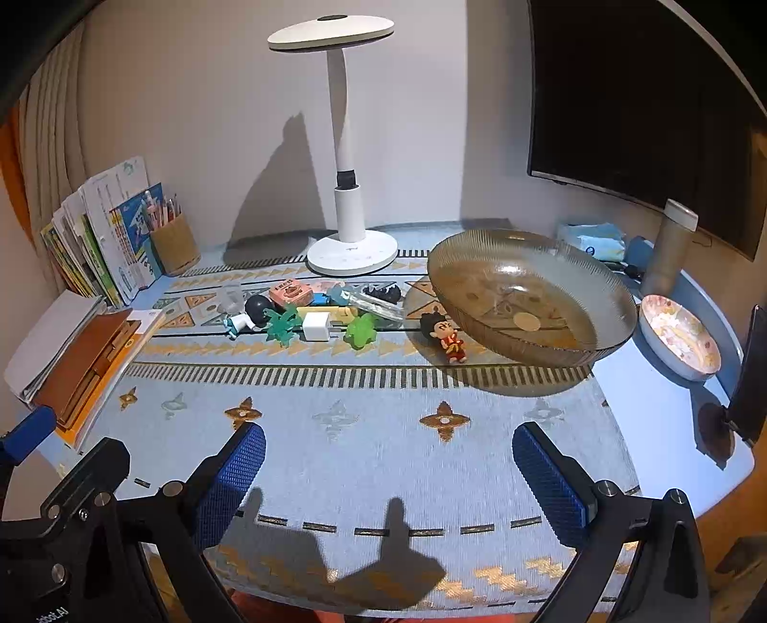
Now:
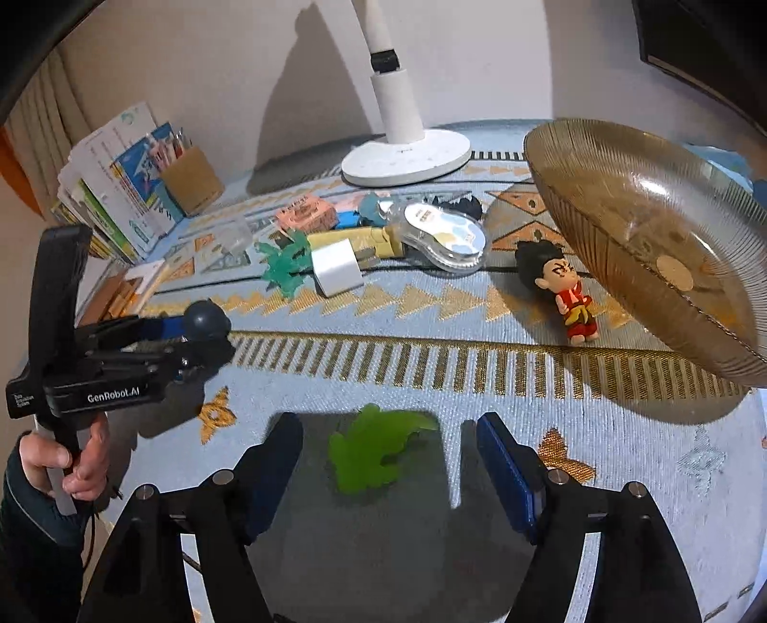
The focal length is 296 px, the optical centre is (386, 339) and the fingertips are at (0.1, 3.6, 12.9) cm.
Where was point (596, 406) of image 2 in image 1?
[467, 391]
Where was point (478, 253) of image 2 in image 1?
[399, 321]
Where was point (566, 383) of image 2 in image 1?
[449, 381]
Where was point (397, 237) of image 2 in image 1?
[354, 312]
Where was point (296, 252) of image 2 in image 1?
[289, 317]
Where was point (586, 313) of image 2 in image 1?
[458, 347]
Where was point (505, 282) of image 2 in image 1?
[414, 336]
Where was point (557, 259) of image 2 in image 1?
[442, 321]
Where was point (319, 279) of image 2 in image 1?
[305, 335]
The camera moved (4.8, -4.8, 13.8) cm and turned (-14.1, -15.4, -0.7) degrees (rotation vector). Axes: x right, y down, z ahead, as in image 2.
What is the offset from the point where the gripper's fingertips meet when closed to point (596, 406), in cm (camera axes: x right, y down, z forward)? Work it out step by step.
Match in image 1: (467, 391)
Lens distortion: too large to triangulate
Estimated depth ≈ 11.8 cm
Right of the camera ≈ 10.5 cm
Down from the camera ≈ 3.4 cm
Offset = (right, down, depth) - fingertips = (10.5, 3.4, 11.8) - (0.1, 3.6, 12.9) = (10.4, -0.2, -1.1) cm
Between the fingers? no
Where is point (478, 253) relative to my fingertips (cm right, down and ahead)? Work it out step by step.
Match in image 1: (399, 321)
Lens distortion: too large to triangulate
Estimated depth ≈ 17.4 cm
Right of the camera ≈ 5.8 cm
Down from the camera ≈ -5.4 cm
Offset = (right, down, depth) - fingertips = (5.8, -5.4, 17.4) - (0.1, 3.6, 12.9) = (5.7, -9.0, 4.5) cm
Between the fingers? no
